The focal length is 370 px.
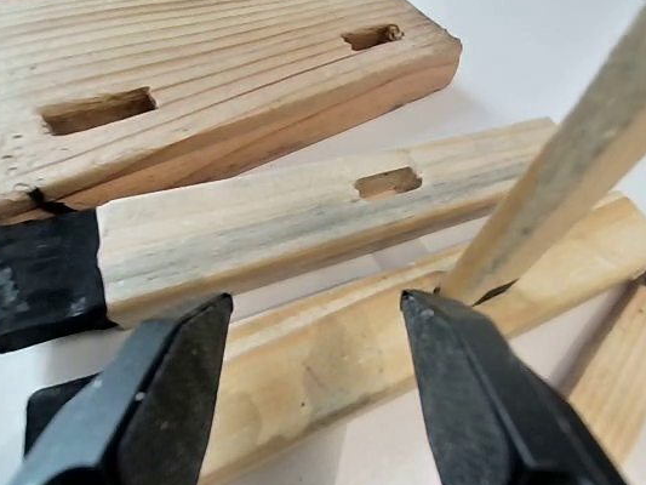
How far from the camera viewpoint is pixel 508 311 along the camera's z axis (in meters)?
0.13

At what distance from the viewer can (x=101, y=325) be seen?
0.11 meters

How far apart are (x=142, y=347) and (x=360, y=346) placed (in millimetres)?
69

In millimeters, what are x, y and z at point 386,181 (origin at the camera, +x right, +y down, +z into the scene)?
(27, -25, 158)

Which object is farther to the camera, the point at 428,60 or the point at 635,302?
the point at 428,60

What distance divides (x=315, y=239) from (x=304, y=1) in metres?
0.15

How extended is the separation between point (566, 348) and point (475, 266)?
78 mm

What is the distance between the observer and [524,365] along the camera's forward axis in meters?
0.06

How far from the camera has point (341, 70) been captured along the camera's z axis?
0.18 m

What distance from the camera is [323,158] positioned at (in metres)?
0.18

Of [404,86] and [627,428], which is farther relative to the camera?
[404,86]

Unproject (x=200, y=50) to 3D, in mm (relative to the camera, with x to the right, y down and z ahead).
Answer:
(-52, -82, 168)

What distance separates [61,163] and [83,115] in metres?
0.03

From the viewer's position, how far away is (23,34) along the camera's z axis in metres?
0.15

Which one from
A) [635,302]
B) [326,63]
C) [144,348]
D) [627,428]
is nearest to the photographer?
[144,348]

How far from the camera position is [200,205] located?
12.8 centimetres

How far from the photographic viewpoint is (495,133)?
18.6 cm

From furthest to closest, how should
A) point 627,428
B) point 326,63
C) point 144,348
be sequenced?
1. point 326,63
2. point 627,428
3. point 144,348

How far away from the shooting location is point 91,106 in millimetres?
139

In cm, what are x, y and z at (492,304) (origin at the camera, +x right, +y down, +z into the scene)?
(6.1, 2.2, 13.0)

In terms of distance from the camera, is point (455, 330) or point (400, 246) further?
point (400, 246)

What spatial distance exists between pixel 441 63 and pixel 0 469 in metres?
0.25

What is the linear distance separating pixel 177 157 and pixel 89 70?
0.05m
